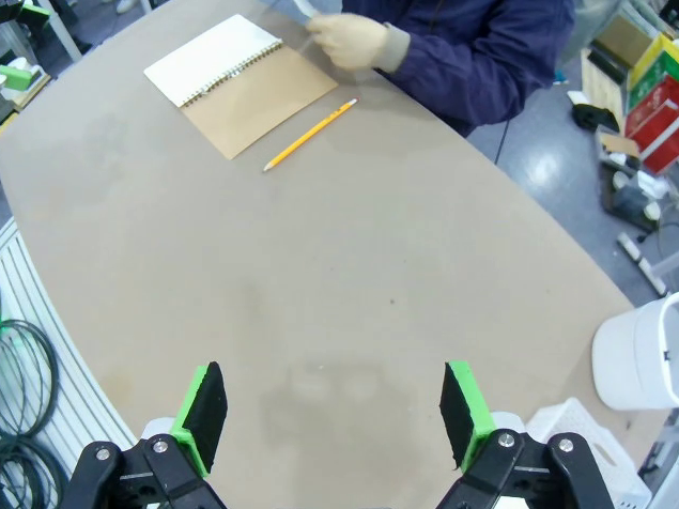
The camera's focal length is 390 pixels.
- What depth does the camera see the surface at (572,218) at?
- 151.9 cm
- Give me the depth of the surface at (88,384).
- 53.1 cm
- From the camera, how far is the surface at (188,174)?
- 50.4 cm
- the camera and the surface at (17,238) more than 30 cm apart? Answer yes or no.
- yes
